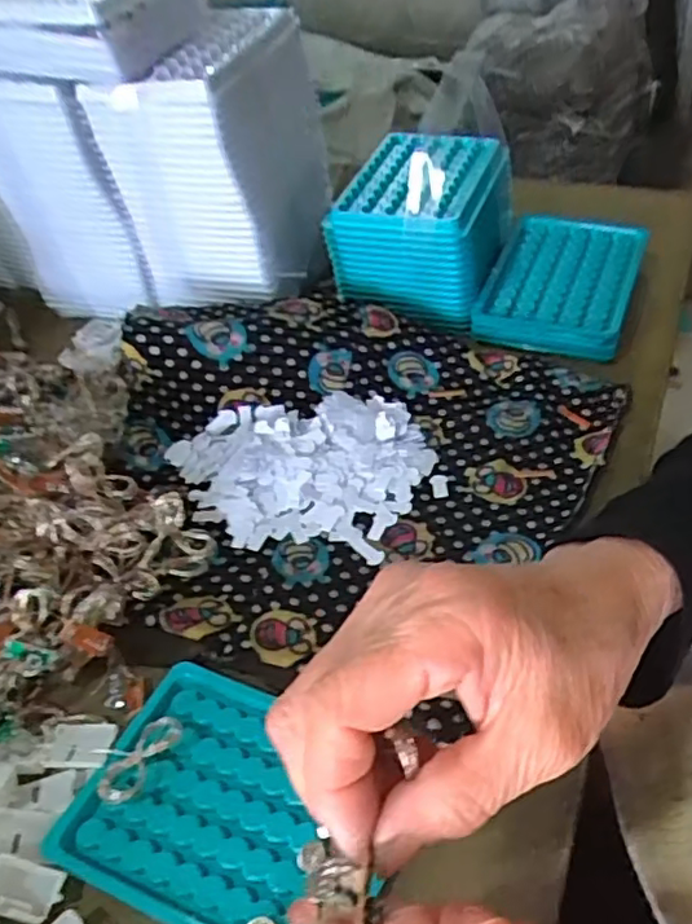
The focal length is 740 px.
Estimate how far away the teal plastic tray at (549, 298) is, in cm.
51.4
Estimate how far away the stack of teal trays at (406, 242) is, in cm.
50.6
